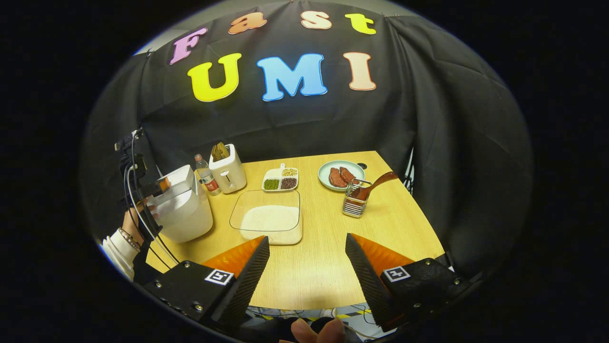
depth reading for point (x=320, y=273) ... 12.6 in
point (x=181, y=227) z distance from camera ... 13.3 in
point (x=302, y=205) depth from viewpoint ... 21.1 in
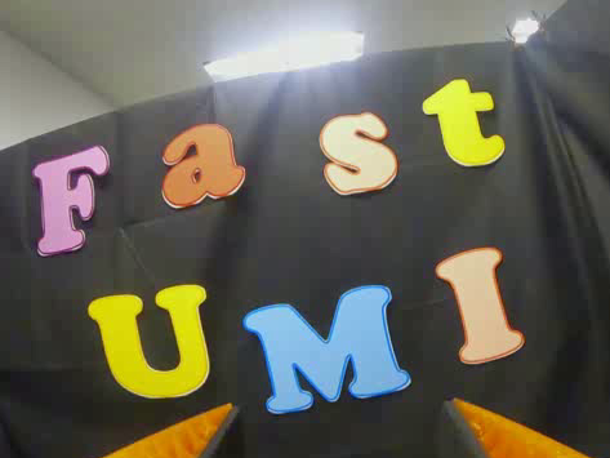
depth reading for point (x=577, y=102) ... 32.2 in
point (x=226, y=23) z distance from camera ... 105.1 in
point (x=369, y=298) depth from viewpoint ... 35.1 in
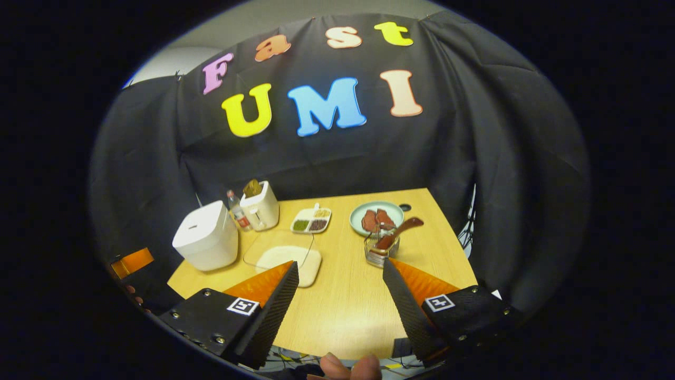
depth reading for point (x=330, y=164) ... 32.7 in
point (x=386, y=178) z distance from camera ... 33.0 in
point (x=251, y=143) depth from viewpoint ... 30.4 in
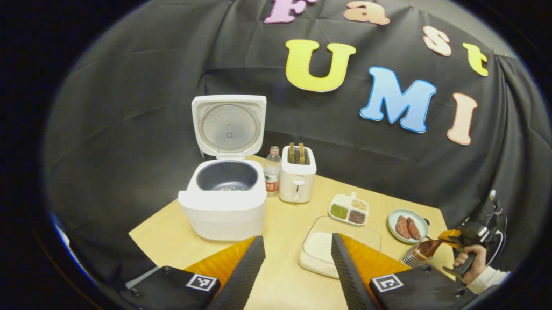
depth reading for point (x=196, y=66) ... 34.8 in
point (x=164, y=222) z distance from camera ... 20.1 in
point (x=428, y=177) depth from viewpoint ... 26.2 in
